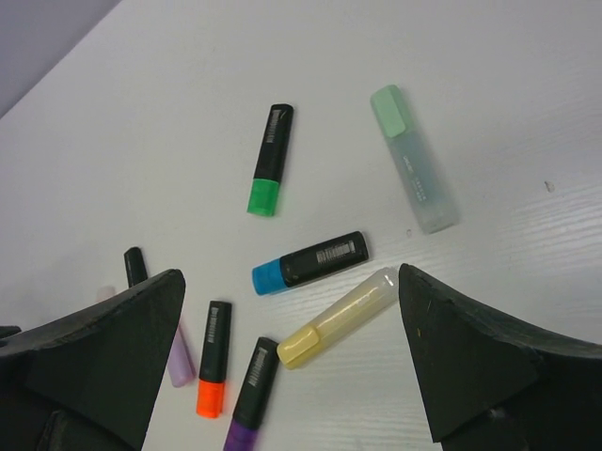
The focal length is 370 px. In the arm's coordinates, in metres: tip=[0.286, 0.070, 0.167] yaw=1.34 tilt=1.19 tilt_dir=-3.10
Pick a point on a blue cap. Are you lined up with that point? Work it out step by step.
Blue cap: at (268, 281)
Where the gripper would land if it went straight down: (408, 292)
Gap right in the image: about -0.114 m
Gap up in the image: about 0.013 m
Image right, in the arm's axes = (cos(yaw), sin(yaw)) = (cos(1.34), sin(1.34)) = (0.229, 0.973)
Image up, in the arm's axes = (-sin(yaw), cos(yaw)) = (-0.973, 0.229)
Move = gap right * image right + gap up * image up = -0.114 * (0.229, 0.973) + 0.013 * (-0.973, 0.229) = (-0.039, -0.108) m
Target = tip + move = (0.286, 0.070) + (-0.039, -0.108) = (0.247, -0.038) m
Distance to move = sqrt((-0.039)^2 + (-0.108)^2) = 0.115 m
Lined up (within 0.02 m)? 0.115 >= 0.02, so no
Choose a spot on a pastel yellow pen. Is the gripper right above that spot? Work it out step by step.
Pastel yellow pen: at (374, 295)
Where the gripper would land if it went straight down: (408, 292)
Gap right in the image: about -0.021 m
Gap up in the image: about -0.002 m
Image right, in the arm's axes = (cos(yaw), sin(yaw)) = (cos(1.34), sin(1.34)) = (0.229, 0.973)
Image up, in the arm's axes = (-sin(yaw), cos(yaw)) = (-0.973, 0.229)
Move = gap right * image right + gap up * image up = -0.021 * (0.229, 0.973) + (-0.002) * (-0.973, 0.229) = (-0.003, -0.021) m
Target = tip + move = (0.286, 0.070) + (-0.003, -0.021) = (0.283, 0.049) m
Distance to move = sqrt((-0.003)^2 + (-0.021)^2) = 0.021 m
Lined up (within 0.02 m)? 0.021 >= 0.02, so no
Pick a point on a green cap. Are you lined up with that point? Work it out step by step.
Green cap: at (264, 190)
Where the gripper would land if it went straight down: (408, 292)
Gap right in the image: about -0.117 m
Gap up in the image: about 0.095 m
Image right, in the arm's axes = (cos(yaw), sin(yaw)) = (cos(1.34), sin(1.34)) = (0.229, 0.973)
Image up, in the arm's axes = (-sin(yaw), cos(yaw)) = (-0.973, 0.229)
Move = gap right * image right + gap up * image up = -0.117 * (0.229, 0.973) + 0.095 * (-0.973, 0.229) = (-0.119, -0.092) m
Target = tip + move = (0.286, 0.070) + (-0.119, -0.092) = (0.167, -0.022) m
Distance to move = sqrt((-0.119)^2 + (-0.092)^2) = 0.150 m
Lined up (within 0.02 m)? 0.150 >= 0.02, so no
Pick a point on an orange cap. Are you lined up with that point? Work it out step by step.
Orange cap: at (210, 401)
Where the gripper would land if it went straight down: (408, 292)
Gap right in the image: about -0.187 m
Gap up in the image: about -0.092 m
Image right, in the arm's axes = (cos(yaw), sin(yaw)) = (cos(1.34), sin(1.34)) = (0.229, 0.973)
Image up, in the arm's axes = (-sin(yaw), cos(yaw)) = (-0.973, 0.229)
Move = gap right * image right + gap up * image up = -0.187 * (0.229, 0.973) + (-0.092) * (-0.973, 0.229) = (0.047, -0.203) m
Target = tip + move = (0.286, 0.070) + (0.047, -0.203) = (0.333, -0.133) m
Distance to move = sqrt(0.047^2 + (-0.203)^2) = 0.208 m
Lined up (within 0.02 m)? 0.208 >= 0.02, so no
